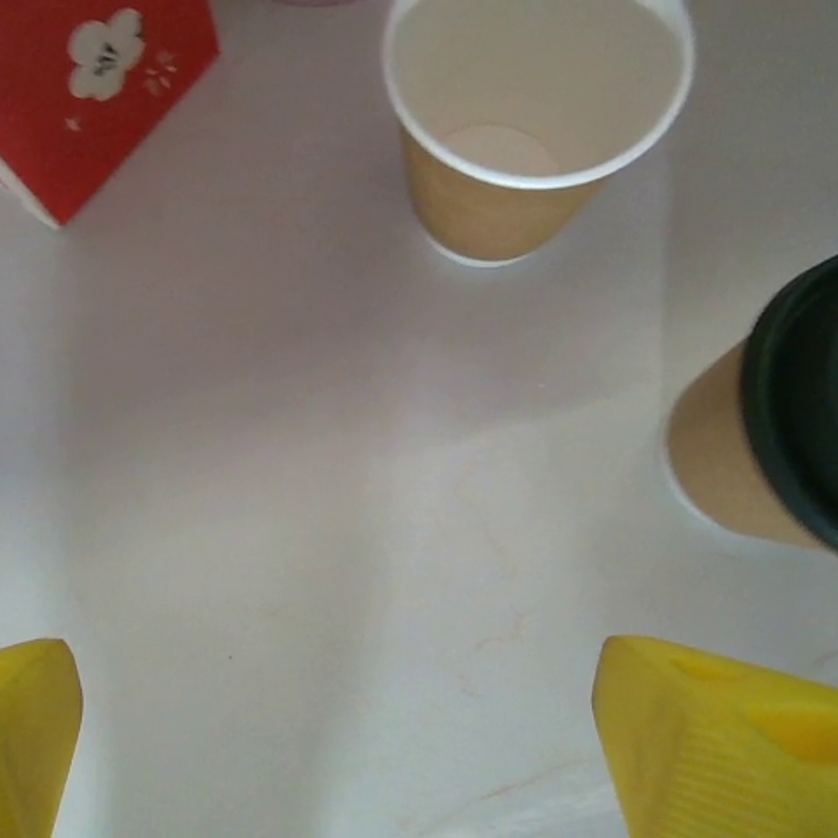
If the gripper must move toward the black lid, should it shift right or left in this view? right
Suppose a depth sensor's output is colored so far things are bright and near things are dark. Which of the kraft paper cup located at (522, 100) or the black lid shows up darker? the black lid
As the camera sees it, are both 'the gripper isn't left of the black lid' and 'the black lid isn't right of the gripper' true? no
If the gripper traveled in a straight line from the camera to each object, which trip would be shorter, the black lid or the kraft paper cup? the black lid
If the photo is revealed on screen with a downward wipe, which of the black lid or the kraft paper cup shows up first? the kraft paper cup
